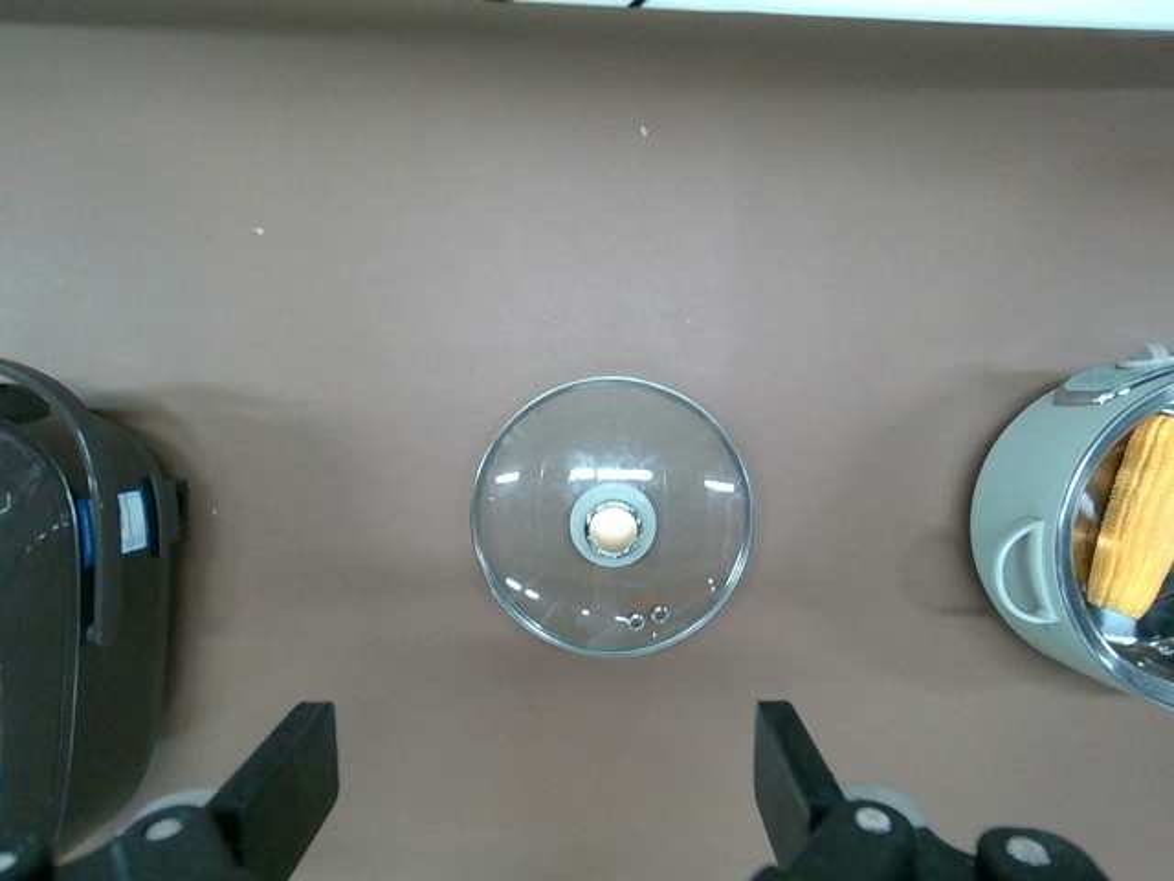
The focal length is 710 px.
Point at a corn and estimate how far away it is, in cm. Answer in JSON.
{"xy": [1134, 540], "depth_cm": 49.6}
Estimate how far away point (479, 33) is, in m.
0.60
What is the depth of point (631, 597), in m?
0.61
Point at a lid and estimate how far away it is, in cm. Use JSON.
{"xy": [613, 487], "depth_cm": 58.9}
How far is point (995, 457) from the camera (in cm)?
57.1
